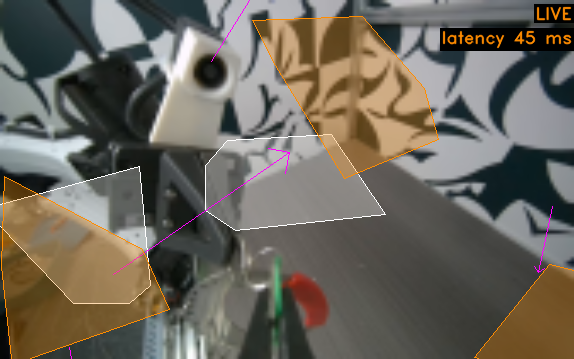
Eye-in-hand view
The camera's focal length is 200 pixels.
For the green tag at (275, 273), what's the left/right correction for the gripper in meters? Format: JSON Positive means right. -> {"right_m": 0.002}
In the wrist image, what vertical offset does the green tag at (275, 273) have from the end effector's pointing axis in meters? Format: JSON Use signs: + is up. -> {"up_m": 0.009}
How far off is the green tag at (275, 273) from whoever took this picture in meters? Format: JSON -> {"result_m": 0.094}
